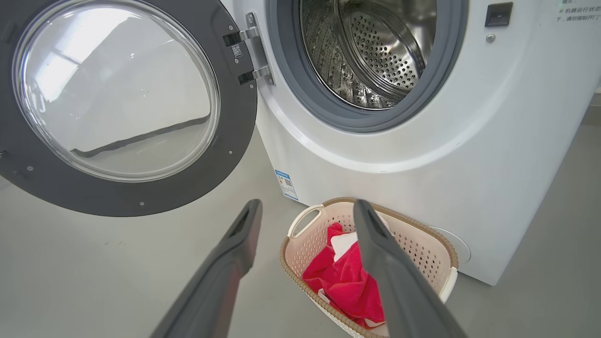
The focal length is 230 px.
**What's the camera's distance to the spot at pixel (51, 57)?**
0.317 metres

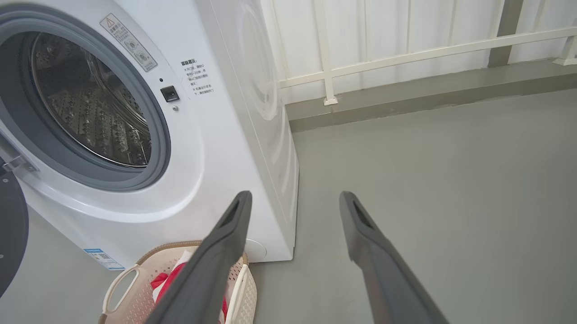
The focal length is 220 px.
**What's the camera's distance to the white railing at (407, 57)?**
1.085 metres

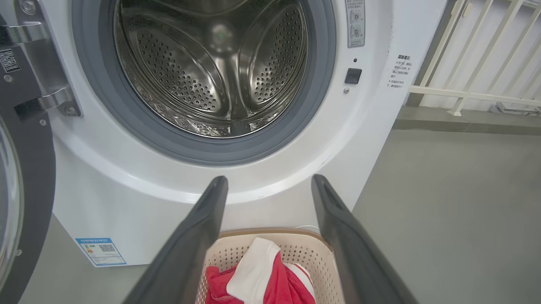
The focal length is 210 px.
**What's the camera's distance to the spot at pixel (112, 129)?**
0.308 metres

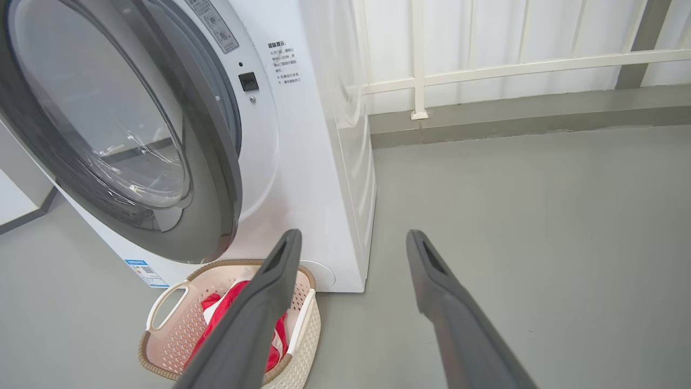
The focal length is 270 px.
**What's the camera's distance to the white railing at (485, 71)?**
1.095 metres

